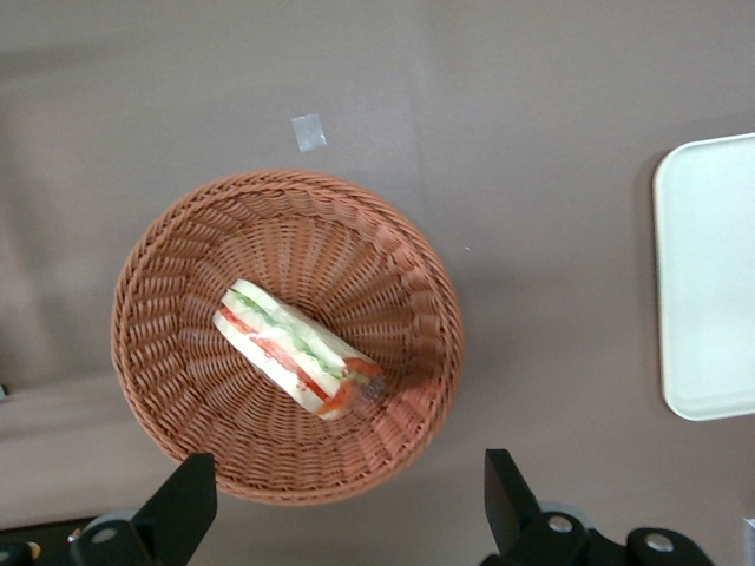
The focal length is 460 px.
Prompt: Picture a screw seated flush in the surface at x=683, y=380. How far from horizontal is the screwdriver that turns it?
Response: 86°

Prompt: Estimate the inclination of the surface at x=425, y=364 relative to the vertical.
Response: 28°

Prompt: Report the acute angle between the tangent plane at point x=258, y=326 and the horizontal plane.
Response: 44°

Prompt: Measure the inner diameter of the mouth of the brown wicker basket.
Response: 0.276 meters

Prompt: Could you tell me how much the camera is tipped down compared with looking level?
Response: 81°

